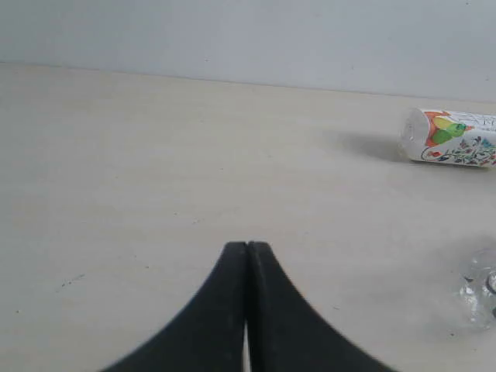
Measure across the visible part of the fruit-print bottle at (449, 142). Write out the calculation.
Actual size: about 7.1 cm
Edges: (447, 164), (452, 112)
Apparent size = sqrt((452 - 447)^2 + (164 - 112)^2) = 52 px
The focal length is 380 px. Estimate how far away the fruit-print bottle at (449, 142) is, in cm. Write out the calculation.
Distance from the camera = focal length * actual size / apparent size = 380 * 7.1 / 52 = 51.9 cm
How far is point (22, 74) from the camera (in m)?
0.622
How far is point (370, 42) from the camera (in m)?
0.657
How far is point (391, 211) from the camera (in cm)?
42.9
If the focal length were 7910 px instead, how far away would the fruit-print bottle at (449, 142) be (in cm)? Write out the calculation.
Distance from the camera = focal length * actual size / apparent size = 7910 * 7.1 / 52 = 1080.0 cm
